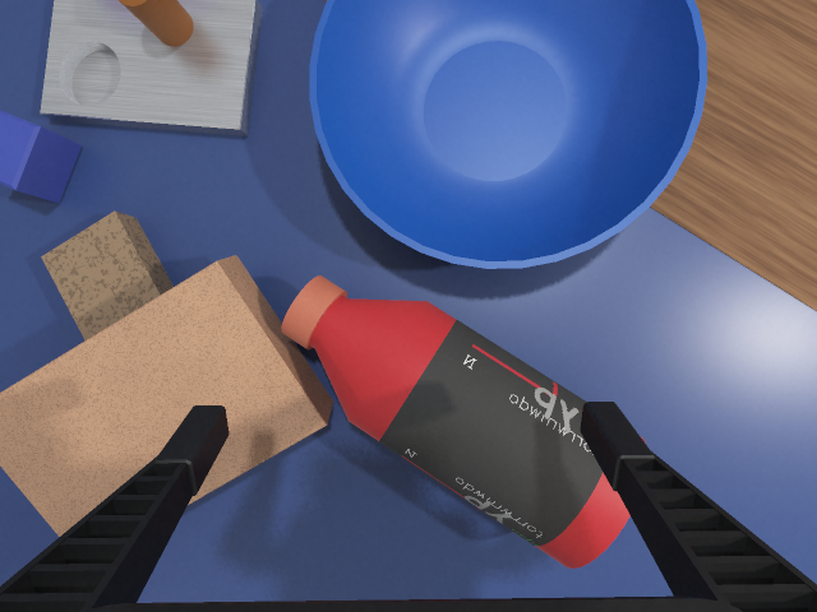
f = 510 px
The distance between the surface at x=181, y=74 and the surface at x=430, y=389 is 199 mm.
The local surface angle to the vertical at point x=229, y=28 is 90 deg.
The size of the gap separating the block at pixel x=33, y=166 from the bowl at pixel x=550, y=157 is 133 mm.
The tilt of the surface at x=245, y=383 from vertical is 75 deg.
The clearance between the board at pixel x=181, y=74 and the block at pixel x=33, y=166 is 7 mm.
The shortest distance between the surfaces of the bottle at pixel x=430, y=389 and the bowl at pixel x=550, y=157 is 19 mm.
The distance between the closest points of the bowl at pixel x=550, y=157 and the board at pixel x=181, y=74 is 52 mm.
